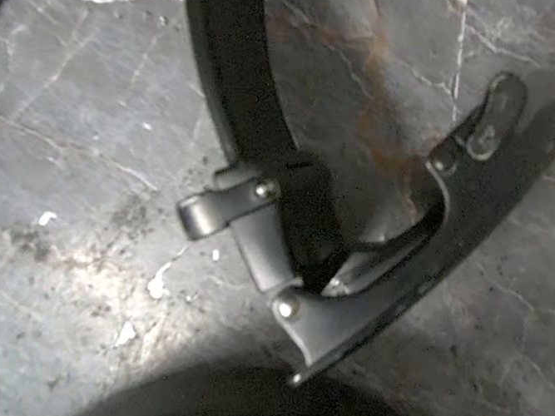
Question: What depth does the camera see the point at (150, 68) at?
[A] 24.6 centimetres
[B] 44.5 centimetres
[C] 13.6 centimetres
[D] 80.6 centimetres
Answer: C

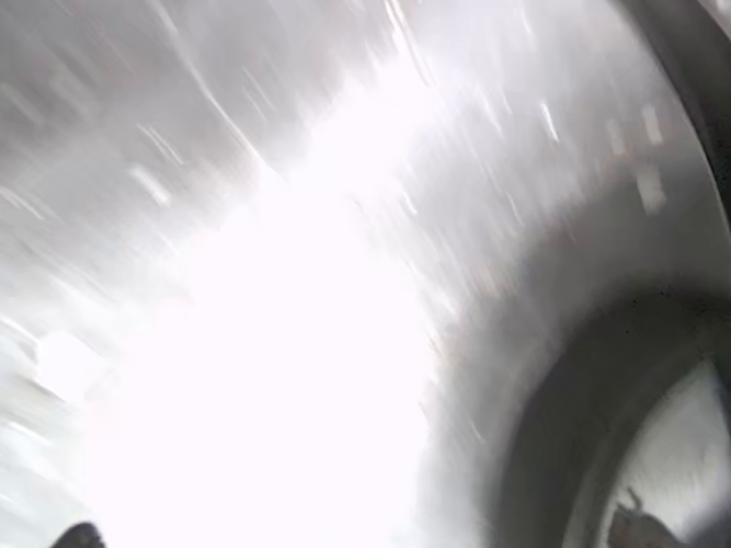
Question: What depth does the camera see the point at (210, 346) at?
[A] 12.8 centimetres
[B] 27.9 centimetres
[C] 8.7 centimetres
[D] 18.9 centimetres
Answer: D

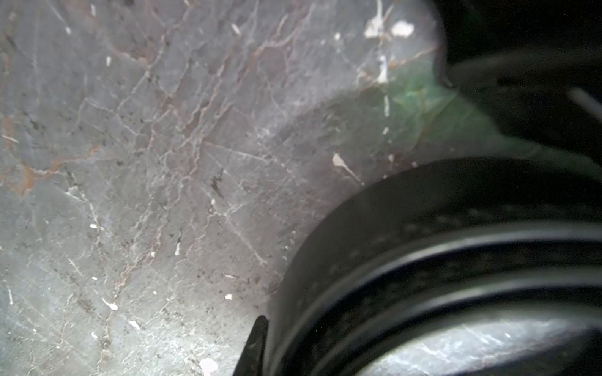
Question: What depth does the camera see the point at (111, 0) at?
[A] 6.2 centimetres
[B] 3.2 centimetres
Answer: A

